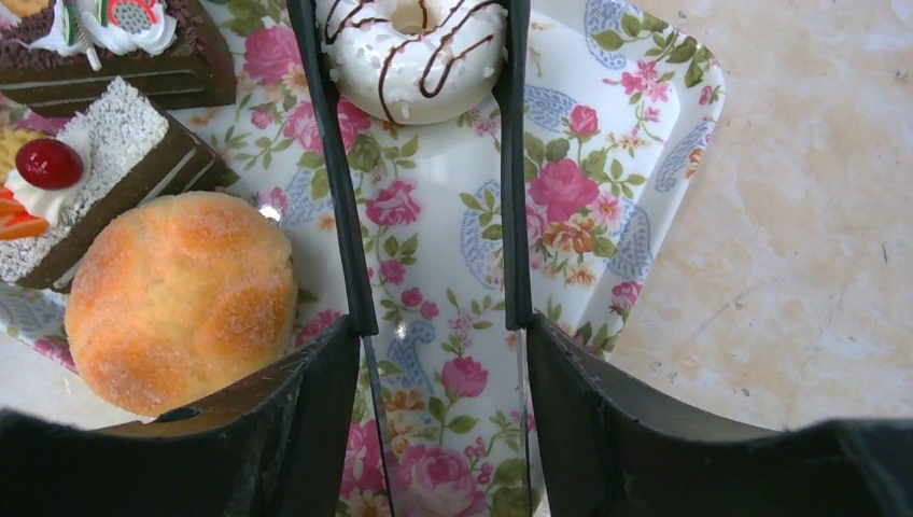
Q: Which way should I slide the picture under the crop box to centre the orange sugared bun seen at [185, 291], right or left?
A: right
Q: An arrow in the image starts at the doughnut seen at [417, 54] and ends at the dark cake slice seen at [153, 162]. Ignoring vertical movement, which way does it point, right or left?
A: left
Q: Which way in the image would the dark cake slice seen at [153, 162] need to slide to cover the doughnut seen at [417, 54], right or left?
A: right
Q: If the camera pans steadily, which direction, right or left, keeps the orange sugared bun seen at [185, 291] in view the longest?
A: left
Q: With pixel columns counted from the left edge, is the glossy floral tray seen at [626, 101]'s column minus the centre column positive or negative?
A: positive
